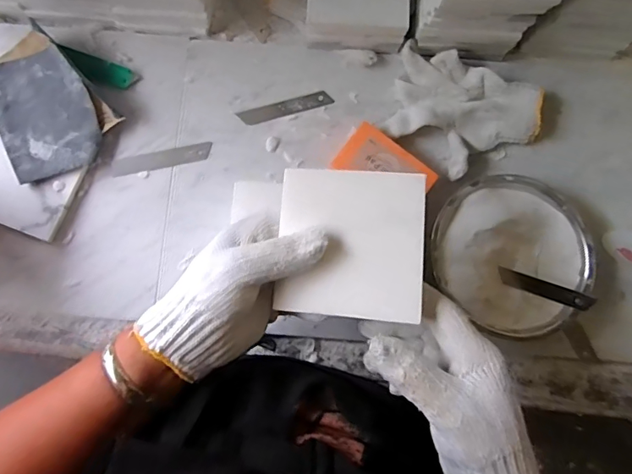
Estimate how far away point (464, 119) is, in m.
0.477
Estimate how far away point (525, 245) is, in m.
0.443
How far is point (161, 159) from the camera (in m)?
0.498
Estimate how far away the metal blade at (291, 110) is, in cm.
51.3
